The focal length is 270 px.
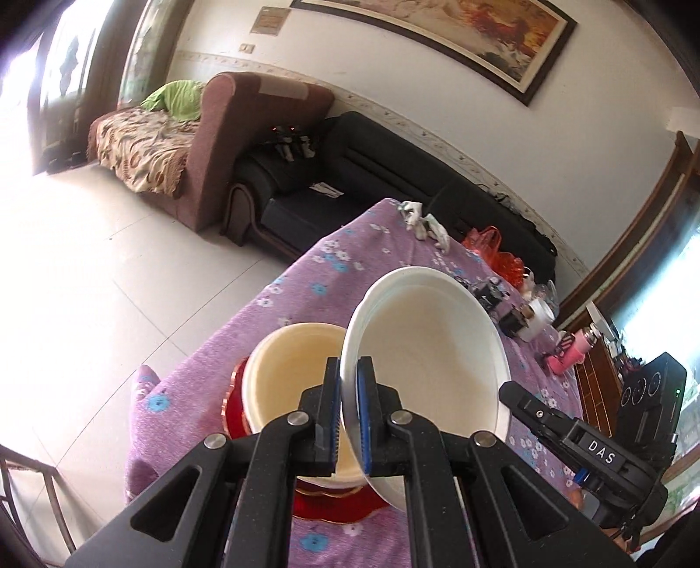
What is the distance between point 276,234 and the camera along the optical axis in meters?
1.343

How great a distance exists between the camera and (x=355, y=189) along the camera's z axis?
1571mm

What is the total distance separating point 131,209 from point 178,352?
1095 mm

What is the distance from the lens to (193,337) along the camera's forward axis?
101.1 cm

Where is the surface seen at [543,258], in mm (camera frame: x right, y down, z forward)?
(1306, -244, 1454)

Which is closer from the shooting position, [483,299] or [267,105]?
[483,299]

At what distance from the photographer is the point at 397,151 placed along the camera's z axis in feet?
4.895

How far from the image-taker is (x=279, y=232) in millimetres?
1319

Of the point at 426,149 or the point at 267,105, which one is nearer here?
the point at 267,105

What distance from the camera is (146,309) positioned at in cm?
96.6

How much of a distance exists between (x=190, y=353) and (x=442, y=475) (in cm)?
115.3

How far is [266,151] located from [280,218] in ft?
1.263

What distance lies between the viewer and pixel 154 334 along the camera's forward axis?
92.2cm

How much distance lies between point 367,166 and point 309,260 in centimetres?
132.6

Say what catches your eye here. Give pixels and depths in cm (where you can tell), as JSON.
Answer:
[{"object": "maroon armchair", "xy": [245, 144], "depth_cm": 114.2}, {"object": "framed painting", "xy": [437, 34]}, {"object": "black sofa", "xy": [359, 174], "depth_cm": 153.5}]

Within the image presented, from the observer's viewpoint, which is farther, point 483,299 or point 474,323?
point 483,299

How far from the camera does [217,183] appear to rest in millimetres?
1213

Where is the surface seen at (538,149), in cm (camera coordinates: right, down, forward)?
(128.4, -99.0, 128.9)
